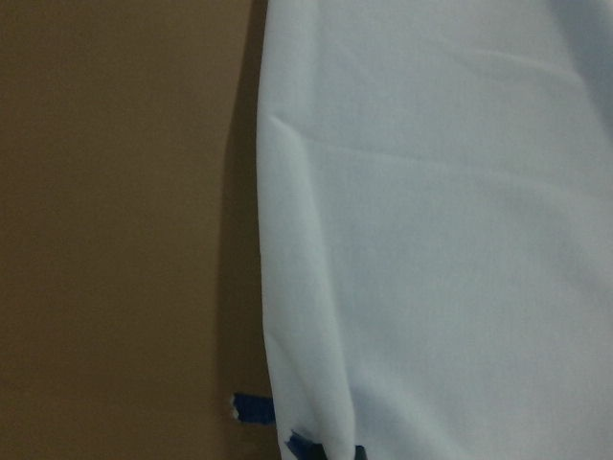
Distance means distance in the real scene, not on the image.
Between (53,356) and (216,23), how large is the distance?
0.137 meters

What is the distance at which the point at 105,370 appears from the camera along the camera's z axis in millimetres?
158

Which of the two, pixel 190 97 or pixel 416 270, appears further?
pixel 416 270

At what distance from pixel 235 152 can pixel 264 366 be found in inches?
3.32

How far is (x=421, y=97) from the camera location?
198 mm

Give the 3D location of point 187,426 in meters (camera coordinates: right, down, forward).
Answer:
(-0.044, 0.072, 0.165)

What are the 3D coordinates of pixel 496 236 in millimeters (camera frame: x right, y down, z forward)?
(88, 2, 208)

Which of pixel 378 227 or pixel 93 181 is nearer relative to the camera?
pixel 93 181

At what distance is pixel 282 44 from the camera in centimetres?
18.0

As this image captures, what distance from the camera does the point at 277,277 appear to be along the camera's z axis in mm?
173

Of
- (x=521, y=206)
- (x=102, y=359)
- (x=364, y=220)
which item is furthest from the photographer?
(x=521, y=206)

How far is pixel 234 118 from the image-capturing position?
0.573ft

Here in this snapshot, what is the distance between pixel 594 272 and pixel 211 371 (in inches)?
7.54

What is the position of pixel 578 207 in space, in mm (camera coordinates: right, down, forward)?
(136, -13, 222)

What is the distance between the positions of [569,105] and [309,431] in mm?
197

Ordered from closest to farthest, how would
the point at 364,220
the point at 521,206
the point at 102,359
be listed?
the point at 102,359 < the point at 364,220 < the point at 521,206

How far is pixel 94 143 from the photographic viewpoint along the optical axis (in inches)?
6.32

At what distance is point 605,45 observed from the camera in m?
0.229

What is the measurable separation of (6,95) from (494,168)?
7.88 inches

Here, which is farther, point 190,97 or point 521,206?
point 521,206

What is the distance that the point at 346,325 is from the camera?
0.603 ft

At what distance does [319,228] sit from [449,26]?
4.41 inches

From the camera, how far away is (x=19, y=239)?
15.3 cm
